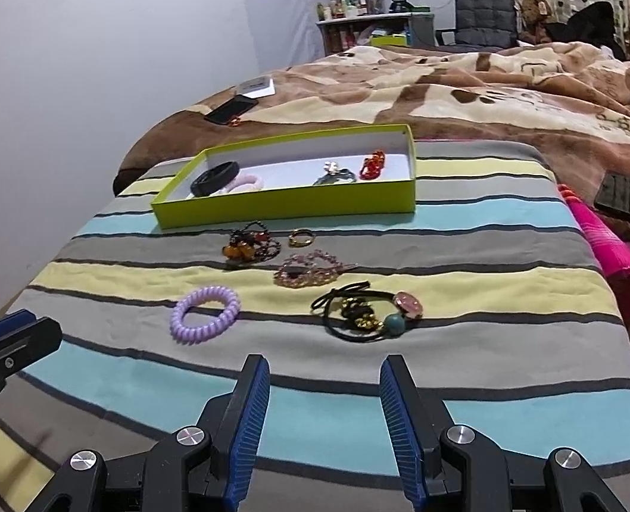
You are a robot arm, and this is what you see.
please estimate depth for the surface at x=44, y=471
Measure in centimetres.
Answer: About 15.8 cm
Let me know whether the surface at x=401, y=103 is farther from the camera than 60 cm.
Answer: Yes
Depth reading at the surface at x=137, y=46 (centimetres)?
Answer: About 137.9 cm
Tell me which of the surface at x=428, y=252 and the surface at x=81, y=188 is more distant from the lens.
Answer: The surface at x=81, y=188
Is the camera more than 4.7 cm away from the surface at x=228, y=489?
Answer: Yes
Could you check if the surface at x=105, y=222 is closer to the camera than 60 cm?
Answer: Yes
